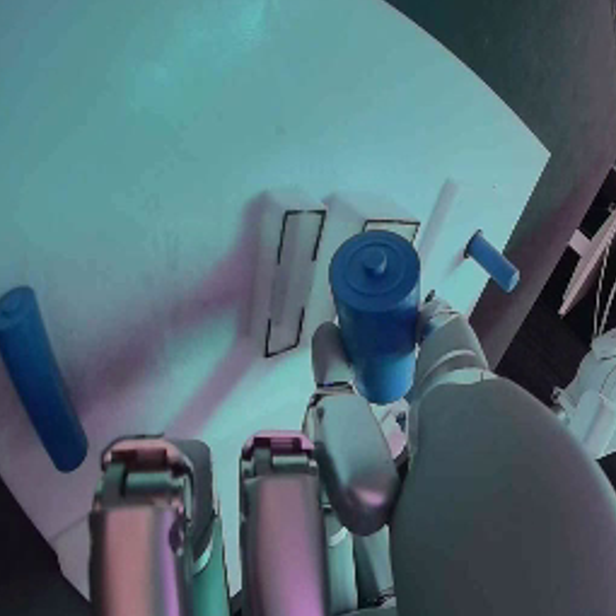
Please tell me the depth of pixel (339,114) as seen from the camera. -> ~12 centimetres.
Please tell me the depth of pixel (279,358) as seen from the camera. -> ~17 centimetres.
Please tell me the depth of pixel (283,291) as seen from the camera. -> ~13 centimetres.
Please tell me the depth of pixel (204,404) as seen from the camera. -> ~15 centimetres.
